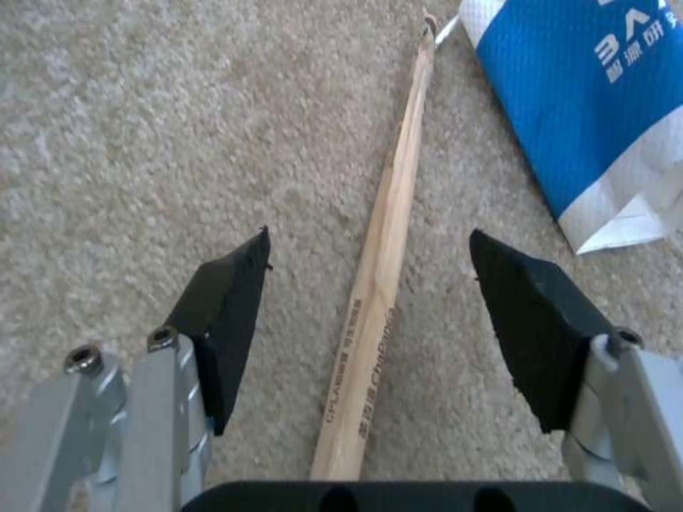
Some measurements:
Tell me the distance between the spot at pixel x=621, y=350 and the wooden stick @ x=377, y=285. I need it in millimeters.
78 millimetres
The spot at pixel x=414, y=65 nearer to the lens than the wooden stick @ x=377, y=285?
no
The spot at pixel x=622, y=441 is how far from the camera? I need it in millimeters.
68 millimetres
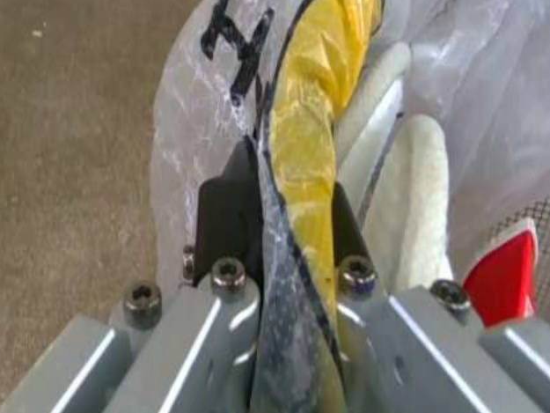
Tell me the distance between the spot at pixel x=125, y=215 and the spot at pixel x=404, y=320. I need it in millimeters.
456 millimetres
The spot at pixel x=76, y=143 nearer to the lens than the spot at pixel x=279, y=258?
no
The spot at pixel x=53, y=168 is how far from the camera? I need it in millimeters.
486 millimetres
